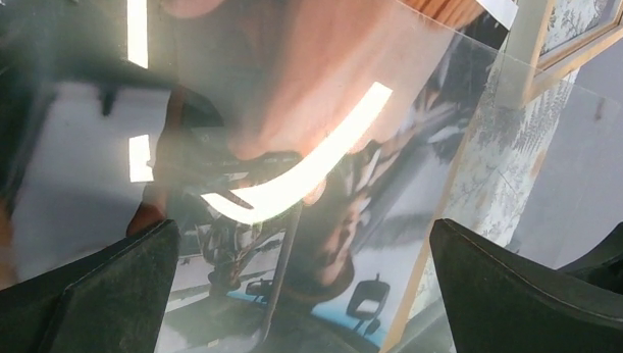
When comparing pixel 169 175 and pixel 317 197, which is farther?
pixel 317 197

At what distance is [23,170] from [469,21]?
236 mm

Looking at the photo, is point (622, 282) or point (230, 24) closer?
point (230, 24)

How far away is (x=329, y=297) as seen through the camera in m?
0.262

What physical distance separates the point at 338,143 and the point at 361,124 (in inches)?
0.69

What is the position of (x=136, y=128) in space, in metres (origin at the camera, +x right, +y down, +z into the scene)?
(-0.052, -0.014, 0.130)

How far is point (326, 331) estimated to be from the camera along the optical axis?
0.909 feet

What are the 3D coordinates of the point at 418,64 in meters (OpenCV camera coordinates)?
(0.057, -0.059, 0.232)

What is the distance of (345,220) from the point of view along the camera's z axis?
24.1 centimetres

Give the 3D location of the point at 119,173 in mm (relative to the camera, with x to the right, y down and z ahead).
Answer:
(-58, -1, 133)

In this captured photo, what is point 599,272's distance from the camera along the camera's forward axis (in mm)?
285

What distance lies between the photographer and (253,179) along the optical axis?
0.577ft

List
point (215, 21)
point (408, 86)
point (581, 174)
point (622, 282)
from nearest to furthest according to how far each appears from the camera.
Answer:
point (215, 21) → point (408, 86) → point (622, 282) → point (581, 174)

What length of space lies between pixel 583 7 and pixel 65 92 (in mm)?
493

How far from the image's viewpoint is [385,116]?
0.230 meters

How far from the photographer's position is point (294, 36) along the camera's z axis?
0.161 meters

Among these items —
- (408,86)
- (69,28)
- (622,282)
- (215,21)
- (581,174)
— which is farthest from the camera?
(581,174)

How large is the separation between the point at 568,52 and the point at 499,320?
0.420m

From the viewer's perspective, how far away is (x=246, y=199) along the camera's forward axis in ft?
0.583

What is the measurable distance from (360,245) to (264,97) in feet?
0.434

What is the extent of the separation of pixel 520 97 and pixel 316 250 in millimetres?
216

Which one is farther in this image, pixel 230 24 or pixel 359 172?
pixel 359 172

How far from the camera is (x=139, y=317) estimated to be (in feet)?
0.380
